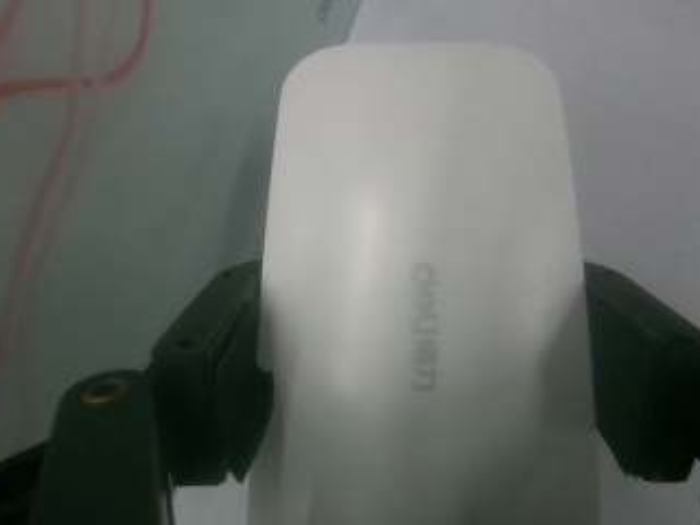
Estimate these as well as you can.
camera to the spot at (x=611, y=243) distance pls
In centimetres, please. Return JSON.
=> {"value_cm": 13.5}
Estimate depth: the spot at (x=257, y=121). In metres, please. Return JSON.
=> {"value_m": 0.137}
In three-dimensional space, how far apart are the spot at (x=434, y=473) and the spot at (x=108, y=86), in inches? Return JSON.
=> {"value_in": 3.8}
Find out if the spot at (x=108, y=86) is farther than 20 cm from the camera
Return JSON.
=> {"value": false}
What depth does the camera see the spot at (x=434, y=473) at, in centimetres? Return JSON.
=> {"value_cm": 7.5}
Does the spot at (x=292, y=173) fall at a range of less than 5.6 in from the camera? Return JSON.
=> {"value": true}
